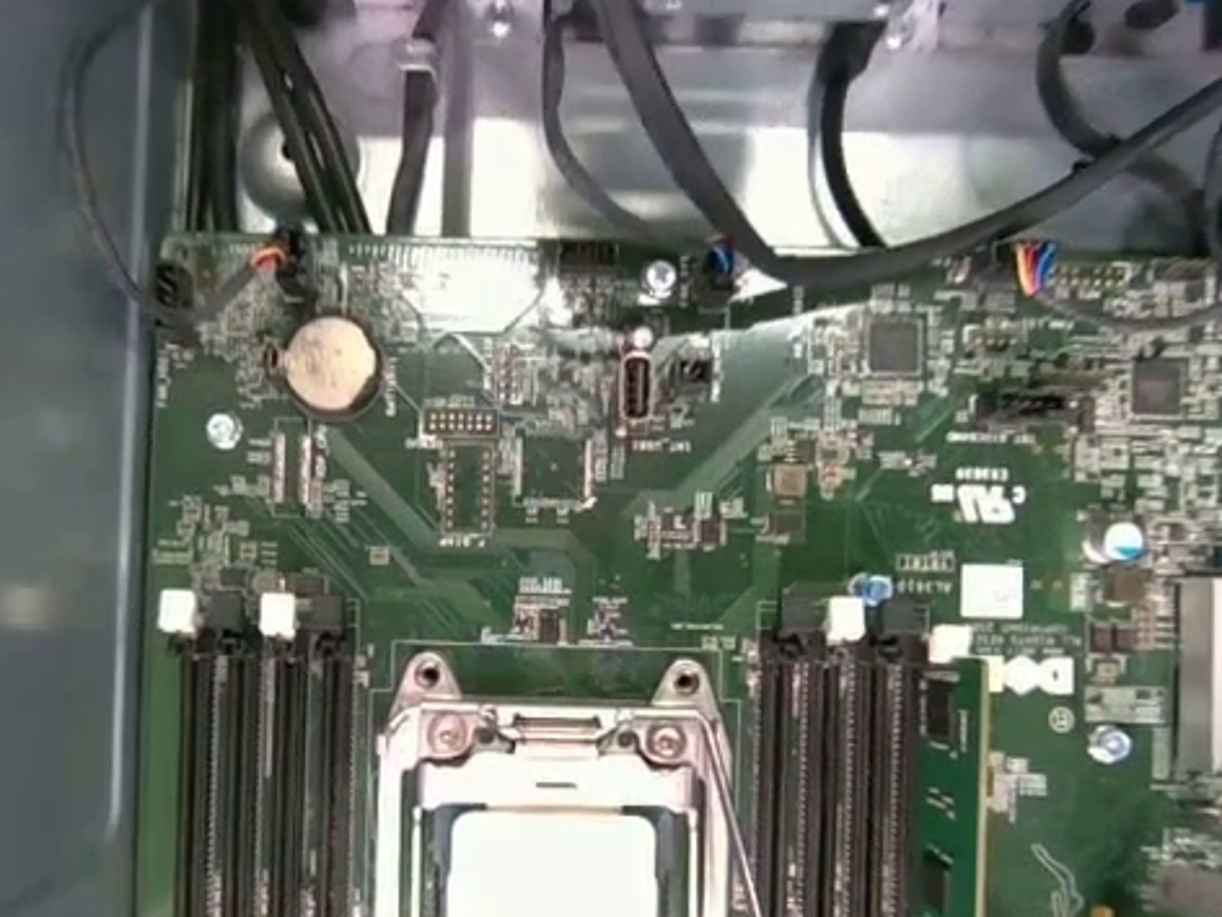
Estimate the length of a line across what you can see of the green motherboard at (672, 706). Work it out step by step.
Actual size: about 22.6 cm
Endpoints: (143, 694), (1179, 719)
Apparent size = sqrt((1179 - 143)^2 + (719 - 694)^2) = 1036 px
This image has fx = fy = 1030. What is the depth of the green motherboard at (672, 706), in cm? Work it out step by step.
Distance = focal length * actual size / apparent size = 1030 * 22.6 / 1036 = 22.5 cm
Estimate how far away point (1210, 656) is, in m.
0.214
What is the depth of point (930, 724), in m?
0.210
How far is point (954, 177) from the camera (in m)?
0.238
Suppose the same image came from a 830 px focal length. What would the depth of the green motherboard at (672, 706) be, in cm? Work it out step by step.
Distance = focal length * actual size / apparent size = 830 * 22.6 / 1036 = 18.1 cm
